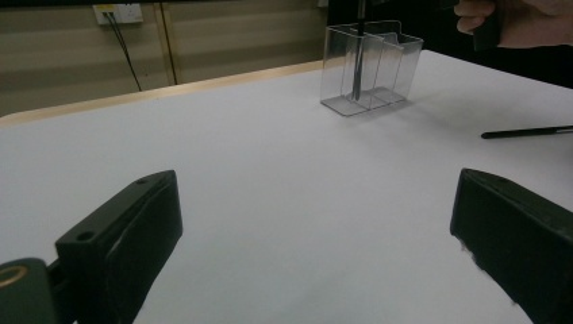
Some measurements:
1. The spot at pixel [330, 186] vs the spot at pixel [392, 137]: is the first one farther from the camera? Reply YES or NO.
NO
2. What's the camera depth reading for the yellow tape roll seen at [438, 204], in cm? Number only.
yellow tape roll not visible
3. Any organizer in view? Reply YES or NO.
YES
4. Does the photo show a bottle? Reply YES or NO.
NO
